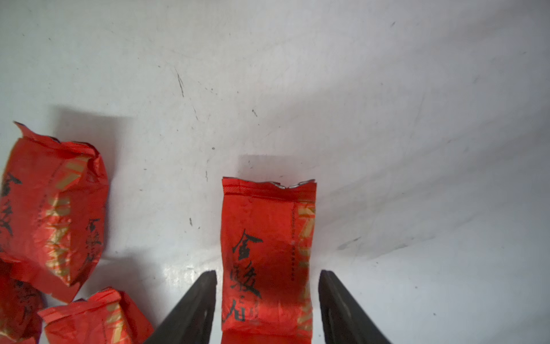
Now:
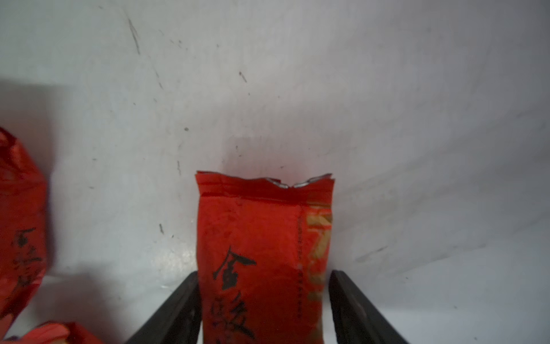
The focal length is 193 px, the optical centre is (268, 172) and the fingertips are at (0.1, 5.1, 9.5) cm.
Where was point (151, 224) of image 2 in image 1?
[183, 218]
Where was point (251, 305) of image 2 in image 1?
[258, 271]
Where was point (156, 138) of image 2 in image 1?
[191, 155]
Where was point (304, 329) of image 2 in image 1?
[296, 289]
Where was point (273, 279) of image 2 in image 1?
[274, 252]
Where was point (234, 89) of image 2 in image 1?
[248, 121]
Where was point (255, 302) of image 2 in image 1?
[261, 269]
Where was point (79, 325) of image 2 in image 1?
[126, 294]
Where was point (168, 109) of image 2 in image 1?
[201, 134]
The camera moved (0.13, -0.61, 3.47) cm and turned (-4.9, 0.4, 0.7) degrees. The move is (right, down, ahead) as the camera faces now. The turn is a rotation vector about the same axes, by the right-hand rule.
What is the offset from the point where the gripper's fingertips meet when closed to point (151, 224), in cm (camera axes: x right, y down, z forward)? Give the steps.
Same point in image 1: (183, 218)
Lens distortion: small
Corrected for the turn = (183, 218) rotated by (4.9, -0.4, -0.7) degrees = (183, 202)
Shift in x = 183 − 151 = 32 px
Pixels from centre = 183 − 268 = -85 px
Depth = (focal length × move right − pixels from centre × move ahead) / shift = (193 × 0.13 − (-85) × 3.47) / 32 = (25.09 − (-294.95)) / 32 = 320.04 / 32 = 10.0 cm
Right of the camera ≈ -6.1 cm
Down from the camera ≈ 2.5 cm
Offset = (right, down, depth) − fingertips = (-6.1, 2.5, 10.0) − (0.1, 5.1, 9.5) = (-6.2, -2.6, 0.5) cm
Between the fingers? no
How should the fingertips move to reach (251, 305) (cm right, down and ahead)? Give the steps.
Same point in image 1: (258, 271)
Lens distortion: small
Corrected for the turn = (258, 271) rotated by (4.9, -0.4, -0.7) degrees = (258, 251)
Shift in y = 251 − 305 = -54 px
Pixels from centre = 251 − 172 = 79 px
Depth = (focal length × move down − pixels from centre × move ahead) / shift = (193 × (-0.61) − 79 × 3.47) / (-54) = (-117.73 − 274.13) / (-54) = -391.86 / (-54) = 7.3 cm
Right of the camera ≈ -0.6 cm
Down from the camera ≈ 4.7 cm
Offset = (right, down, depth) − fingertips = (-0.6, 4.7, 7.3) − (0.1, 5.1, 9.5) = (-0.7, -0.4, -2.2) cm
Between the fingers? maybe
